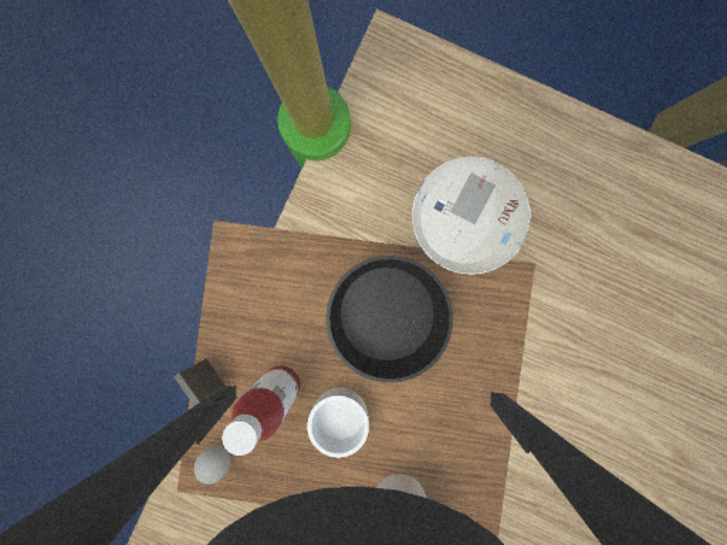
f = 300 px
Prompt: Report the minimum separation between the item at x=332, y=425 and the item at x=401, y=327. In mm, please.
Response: 36

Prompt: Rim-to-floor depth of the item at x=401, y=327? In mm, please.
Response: 42

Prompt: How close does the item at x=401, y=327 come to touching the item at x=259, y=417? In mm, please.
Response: 68

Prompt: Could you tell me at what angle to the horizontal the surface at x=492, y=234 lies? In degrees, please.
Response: 0

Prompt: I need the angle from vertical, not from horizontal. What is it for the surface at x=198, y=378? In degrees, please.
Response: 0

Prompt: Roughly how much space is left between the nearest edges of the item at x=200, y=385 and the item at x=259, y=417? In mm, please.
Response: 47

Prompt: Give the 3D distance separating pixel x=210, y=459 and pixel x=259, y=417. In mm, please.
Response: 142

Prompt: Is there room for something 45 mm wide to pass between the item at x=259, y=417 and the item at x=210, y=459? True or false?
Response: True.

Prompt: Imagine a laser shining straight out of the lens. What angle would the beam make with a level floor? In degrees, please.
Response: 89

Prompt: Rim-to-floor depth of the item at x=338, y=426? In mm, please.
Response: 28

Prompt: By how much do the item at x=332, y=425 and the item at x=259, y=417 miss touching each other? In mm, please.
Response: 24

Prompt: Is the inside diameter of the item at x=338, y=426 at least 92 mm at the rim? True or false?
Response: False.

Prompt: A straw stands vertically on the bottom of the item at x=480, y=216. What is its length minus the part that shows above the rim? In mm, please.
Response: 20

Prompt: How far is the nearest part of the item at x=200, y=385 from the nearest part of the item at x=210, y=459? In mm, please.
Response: 64

